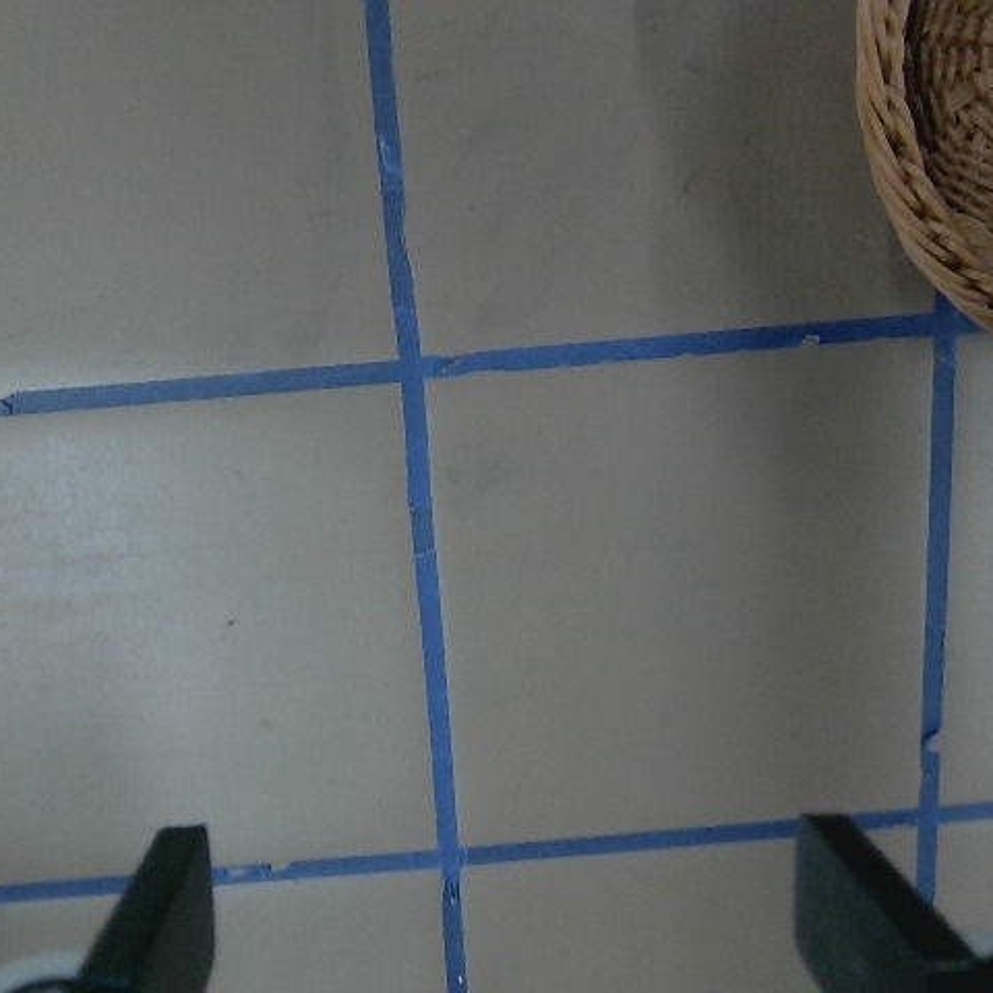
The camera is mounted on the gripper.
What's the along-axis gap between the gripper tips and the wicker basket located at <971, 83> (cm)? ~25.3 centimeters
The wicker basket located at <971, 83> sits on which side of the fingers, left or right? Right
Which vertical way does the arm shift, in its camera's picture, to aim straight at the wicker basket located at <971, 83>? Up
